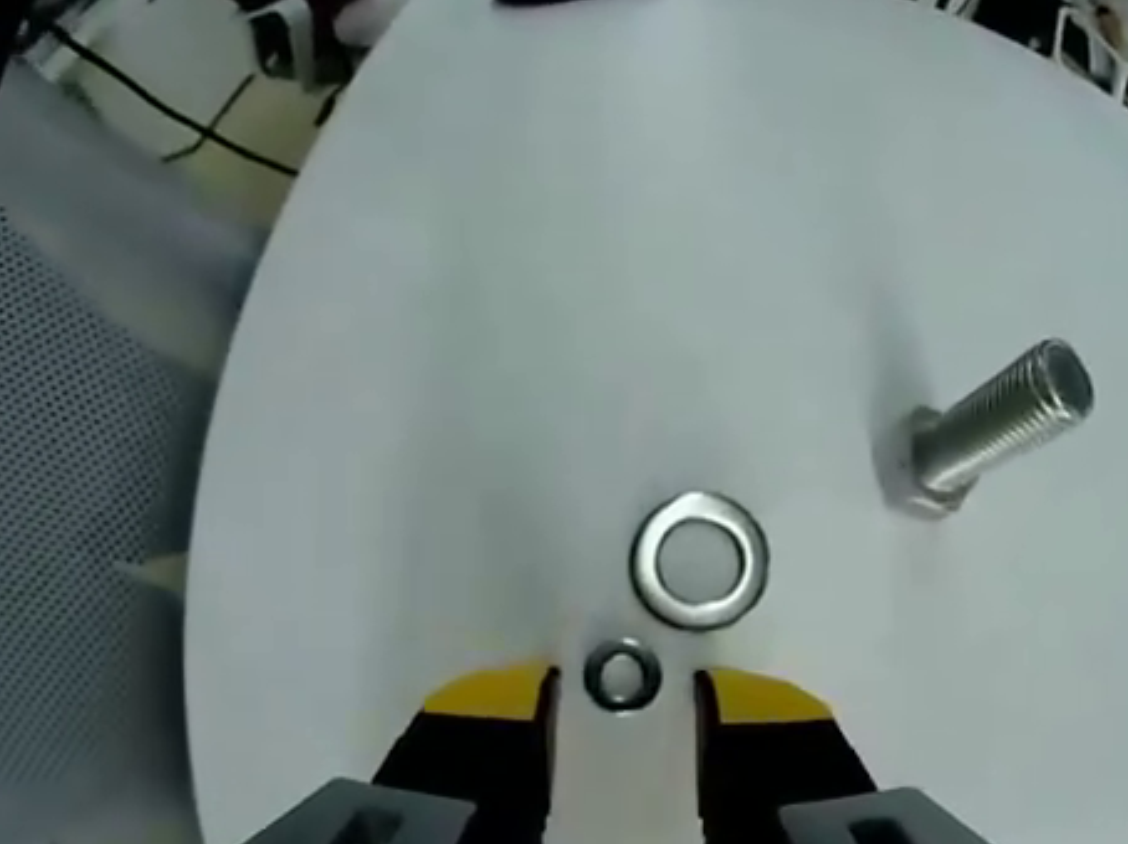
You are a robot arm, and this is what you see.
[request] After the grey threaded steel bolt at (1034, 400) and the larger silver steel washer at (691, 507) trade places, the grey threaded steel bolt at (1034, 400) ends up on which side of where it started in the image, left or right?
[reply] Left.
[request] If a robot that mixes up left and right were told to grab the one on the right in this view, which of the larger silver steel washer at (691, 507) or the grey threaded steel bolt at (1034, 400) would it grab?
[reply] The larger silver steel washer.
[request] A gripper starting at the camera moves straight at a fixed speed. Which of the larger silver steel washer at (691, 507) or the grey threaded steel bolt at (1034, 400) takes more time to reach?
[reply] The larger silver steel washer.
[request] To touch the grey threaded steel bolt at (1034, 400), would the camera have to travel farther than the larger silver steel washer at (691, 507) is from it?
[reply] No.
